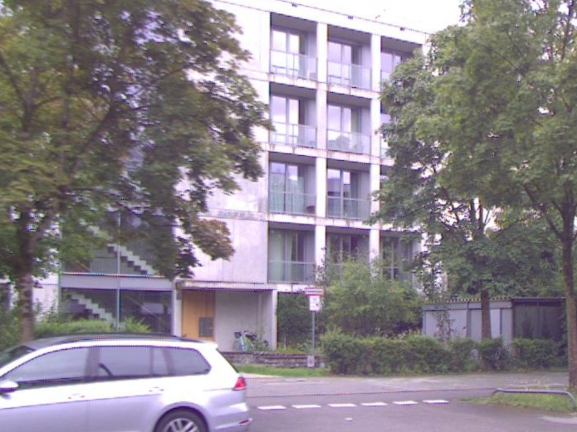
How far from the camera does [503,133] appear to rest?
16.0 m

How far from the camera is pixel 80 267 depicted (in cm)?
3388

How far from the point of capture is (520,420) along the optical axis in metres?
12.9

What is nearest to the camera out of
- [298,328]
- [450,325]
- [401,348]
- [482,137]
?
[482,137]

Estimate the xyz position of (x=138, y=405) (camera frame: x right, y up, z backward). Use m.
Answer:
(-1.74, -2.13, -9.56)

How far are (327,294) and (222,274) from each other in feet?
26.2

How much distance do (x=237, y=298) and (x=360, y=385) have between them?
20.0 m

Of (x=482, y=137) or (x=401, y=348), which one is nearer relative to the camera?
(x=482, y=137)

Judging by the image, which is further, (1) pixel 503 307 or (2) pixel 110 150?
(1) pixel 503 307

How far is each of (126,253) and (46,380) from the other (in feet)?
86.4

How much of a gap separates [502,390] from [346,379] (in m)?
3.84

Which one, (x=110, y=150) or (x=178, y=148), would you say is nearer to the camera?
(x=178, y=148)

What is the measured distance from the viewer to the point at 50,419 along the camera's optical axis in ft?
30.0

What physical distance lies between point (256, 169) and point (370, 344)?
10801 mm

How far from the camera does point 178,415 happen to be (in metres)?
9.82

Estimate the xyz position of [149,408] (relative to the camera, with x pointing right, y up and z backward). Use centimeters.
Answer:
(-161, -216, -954)

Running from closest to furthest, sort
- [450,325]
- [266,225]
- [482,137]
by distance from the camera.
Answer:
[482,137] < [450,325] < [266,225]

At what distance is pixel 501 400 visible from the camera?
15.4 metres

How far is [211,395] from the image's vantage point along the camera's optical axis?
9.97 metres

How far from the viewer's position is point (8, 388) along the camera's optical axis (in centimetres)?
901

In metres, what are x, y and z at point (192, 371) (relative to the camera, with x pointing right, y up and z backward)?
(-1.18, -1.86, -10.14)

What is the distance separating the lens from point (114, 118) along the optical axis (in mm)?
14441

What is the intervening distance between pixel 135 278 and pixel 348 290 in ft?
36.4
